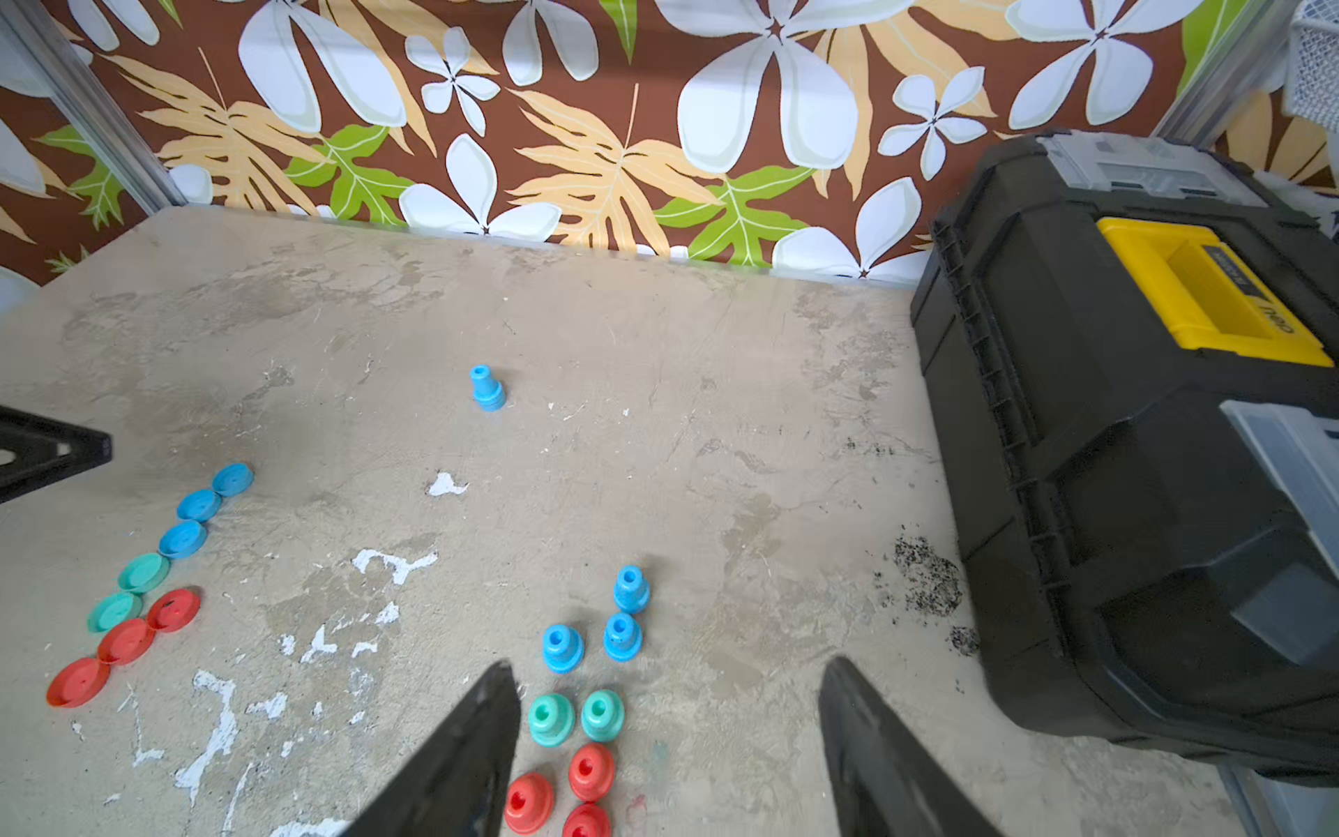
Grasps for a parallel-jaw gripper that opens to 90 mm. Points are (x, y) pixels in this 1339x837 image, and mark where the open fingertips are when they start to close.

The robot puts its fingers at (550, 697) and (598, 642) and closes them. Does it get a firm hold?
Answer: No

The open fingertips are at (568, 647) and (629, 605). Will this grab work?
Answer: No

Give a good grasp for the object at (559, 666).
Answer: [[534, 680], [597, 631]]

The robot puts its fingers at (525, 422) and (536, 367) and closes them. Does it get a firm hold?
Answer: No

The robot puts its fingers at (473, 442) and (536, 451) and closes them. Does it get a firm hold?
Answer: No

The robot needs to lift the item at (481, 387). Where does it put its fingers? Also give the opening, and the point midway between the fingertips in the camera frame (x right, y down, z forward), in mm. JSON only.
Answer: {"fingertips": [[483, 425], [494, 370]], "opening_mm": 63, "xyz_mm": [-164, -17, 437]}

